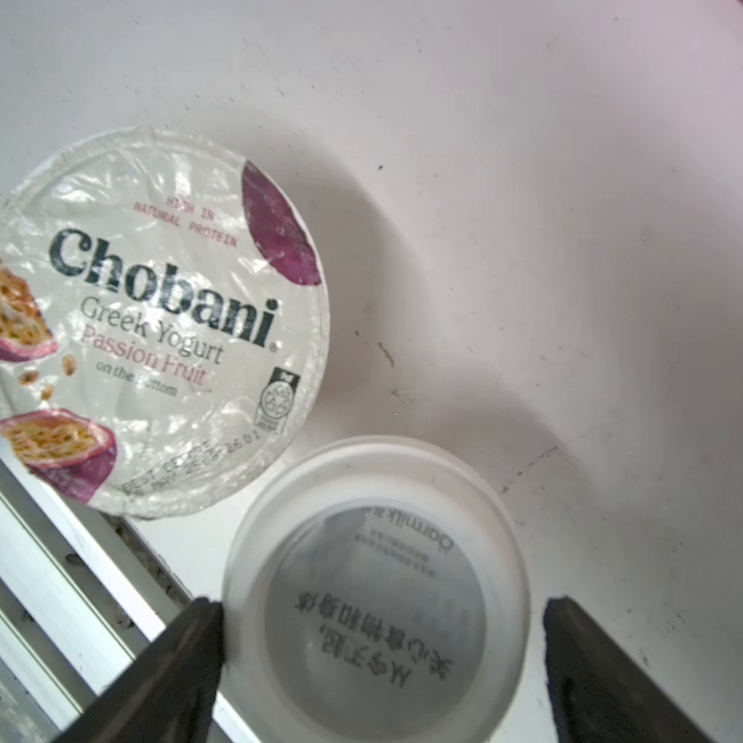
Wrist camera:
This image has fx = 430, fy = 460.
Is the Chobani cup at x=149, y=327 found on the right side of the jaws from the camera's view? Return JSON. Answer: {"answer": false}
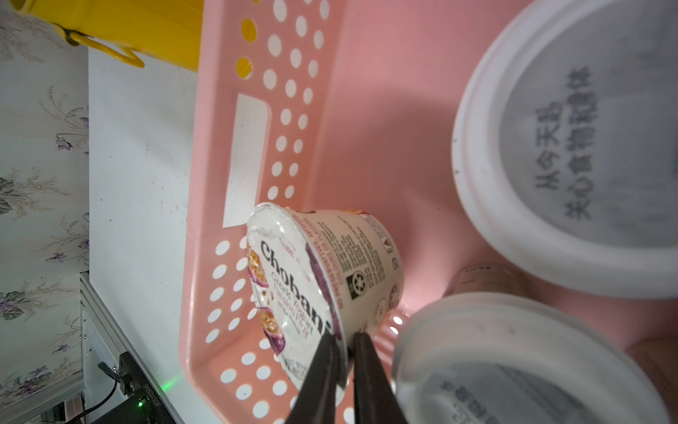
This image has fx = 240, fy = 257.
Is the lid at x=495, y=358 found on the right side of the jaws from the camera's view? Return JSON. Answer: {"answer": true}
